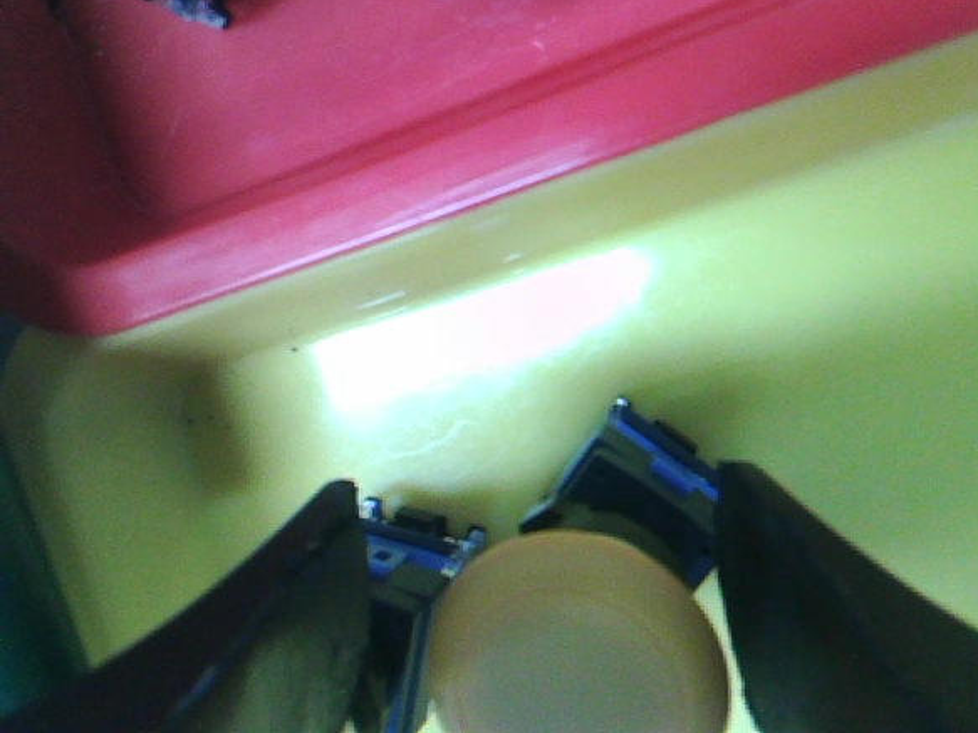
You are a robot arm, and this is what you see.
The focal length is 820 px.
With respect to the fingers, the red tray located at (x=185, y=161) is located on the left.
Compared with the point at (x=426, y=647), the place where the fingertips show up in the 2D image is higher.
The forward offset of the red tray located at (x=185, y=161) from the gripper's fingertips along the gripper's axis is 91 millimetres.
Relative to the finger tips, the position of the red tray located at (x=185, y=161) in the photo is higher.
